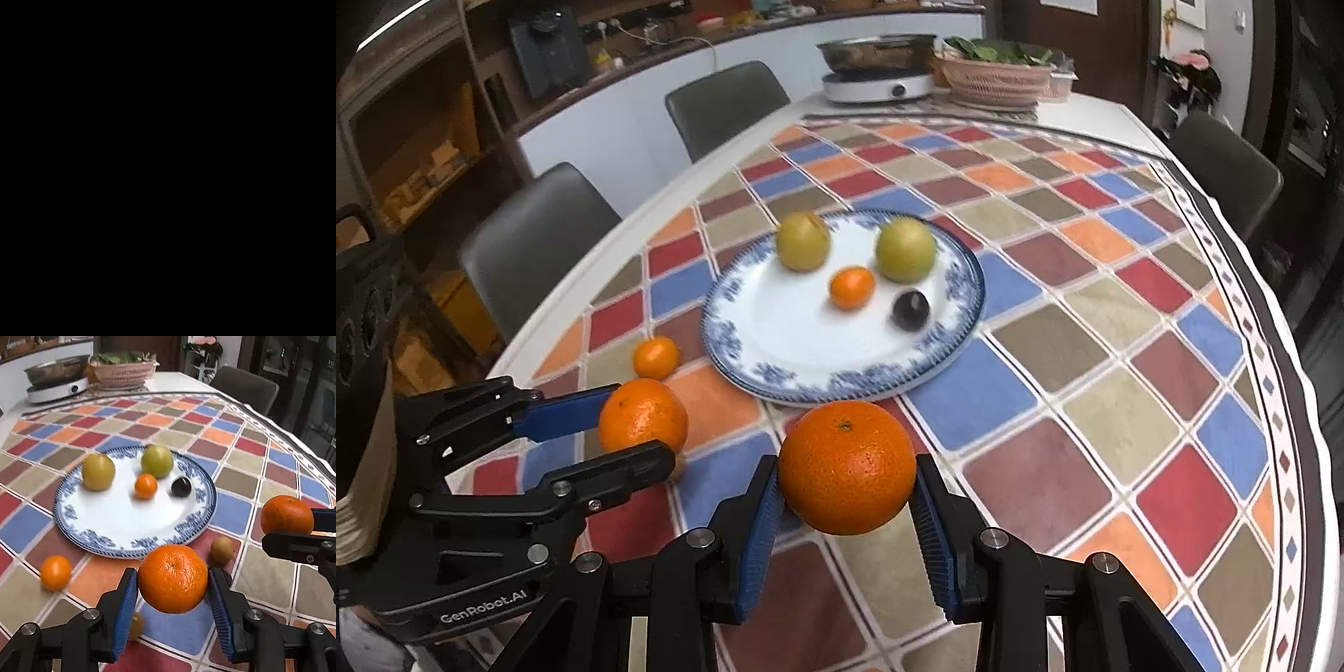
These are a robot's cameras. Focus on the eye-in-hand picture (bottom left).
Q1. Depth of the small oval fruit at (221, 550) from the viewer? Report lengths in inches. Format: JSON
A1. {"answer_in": 8.4}

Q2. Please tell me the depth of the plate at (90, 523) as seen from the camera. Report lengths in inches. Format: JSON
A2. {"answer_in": 9.7}

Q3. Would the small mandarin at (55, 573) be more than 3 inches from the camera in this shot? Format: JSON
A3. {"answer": true}

